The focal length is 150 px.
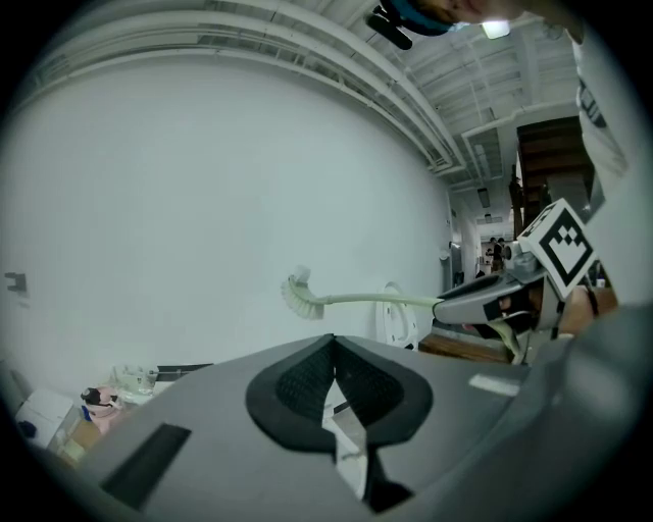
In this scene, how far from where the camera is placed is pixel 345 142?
0.982 m

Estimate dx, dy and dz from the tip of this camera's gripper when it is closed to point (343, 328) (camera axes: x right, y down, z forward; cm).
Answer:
(8.9, 39.0, 83.0)

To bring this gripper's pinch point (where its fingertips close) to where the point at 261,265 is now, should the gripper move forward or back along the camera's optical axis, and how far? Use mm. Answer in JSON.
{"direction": "forward", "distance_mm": 583}

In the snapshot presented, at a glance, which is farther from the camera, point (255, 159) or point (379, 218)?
point (379, 218)

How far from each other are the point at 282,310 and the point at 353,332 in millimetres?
534

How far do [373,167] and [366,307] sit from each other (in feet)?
3.645

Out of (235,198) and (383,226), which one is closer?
(235,198)

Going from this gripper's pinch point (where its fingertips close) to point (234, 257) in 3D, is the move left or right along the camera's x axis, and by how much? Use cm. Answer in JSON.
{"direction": "left", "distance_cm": 42.9}

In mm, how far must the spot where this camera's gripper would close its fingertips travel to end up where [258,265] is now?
667

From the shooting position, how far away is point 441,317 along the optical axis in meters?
0.151

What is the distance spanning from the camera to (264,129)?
682 millimetres

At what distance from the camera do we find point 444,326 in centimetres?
165.0

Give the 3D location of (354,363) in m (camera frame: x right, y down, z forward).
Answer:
(0.016, 0.062, 0.081)

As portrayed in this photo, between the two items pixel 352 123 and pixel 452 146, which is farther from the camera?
pixel 452 146

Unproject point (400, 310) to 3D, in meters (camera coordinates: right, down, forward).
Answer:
(0.558, 0.391, 1.098)

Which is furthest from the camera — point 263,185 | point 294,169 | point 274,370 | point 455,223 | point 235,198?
point 455,223

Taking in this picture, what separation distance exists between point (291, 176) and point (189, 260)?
64.9 cm

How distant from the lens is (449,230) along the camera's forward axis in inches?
87.20

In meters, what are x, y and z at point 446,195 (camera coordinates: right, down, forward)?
(2.123, -1.171, 2.254)

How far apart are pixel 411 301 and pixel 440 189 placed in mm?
2828

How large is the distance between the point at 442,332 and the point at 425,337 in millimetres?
239

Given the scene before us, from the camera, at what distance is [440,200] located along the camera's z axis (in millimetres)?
2010

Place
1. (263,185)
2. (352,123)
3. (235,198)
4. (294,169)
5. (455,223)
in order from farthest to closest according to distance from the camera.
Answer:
(455,223), (352,123), (294,169), (263,185), (235,198)

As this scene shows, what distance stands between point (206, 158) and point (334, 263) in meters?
0.878

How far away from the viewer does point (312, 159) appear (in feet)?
2.755

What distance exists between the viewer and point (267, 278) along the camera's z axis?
27.82 inches

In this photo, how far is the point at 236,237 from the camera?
633mm
